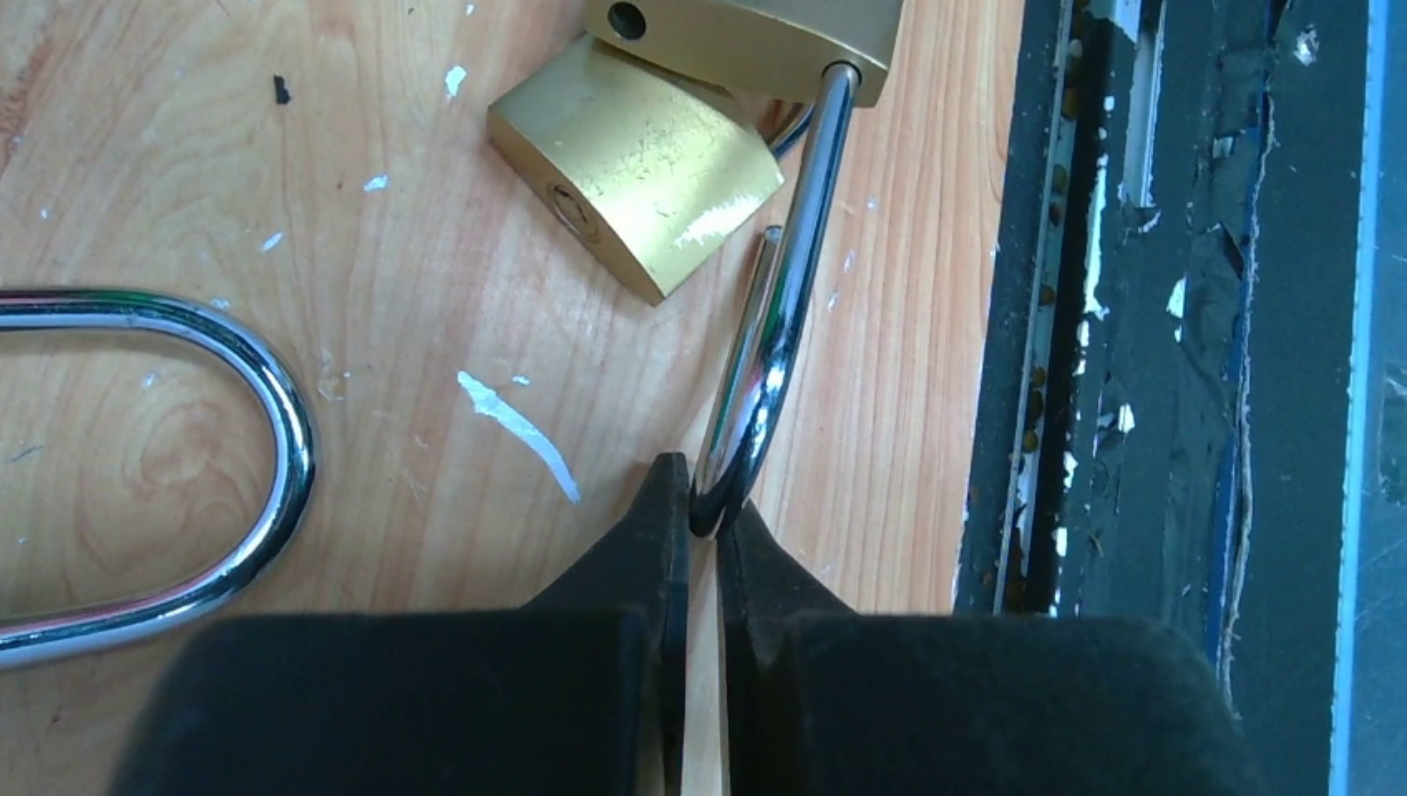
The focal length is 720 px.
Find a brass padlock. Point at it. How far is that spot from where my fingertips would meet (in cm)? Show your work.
Where the fingertips would meet: at (712, 494), depth ≈ 14.9 cm
Brass padlock: at (749, 45), depth ≈ 12.6 cm
Forward = object depth - fingertip depth = 12.6 - 14.9 = -2.3 cm
Right of the fingertips ≈ 0.7 cm
Down from the fingertips ≈ -8.2 cm
Total distance = √(forward² + right² + down²) = √((-2.3)² + 0.7² + (-8.2)²) = 8.5 cm
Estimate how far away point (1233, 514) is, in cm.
21.4
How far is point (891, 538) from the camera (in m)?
0.170
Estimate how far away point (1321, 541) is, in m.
0.226
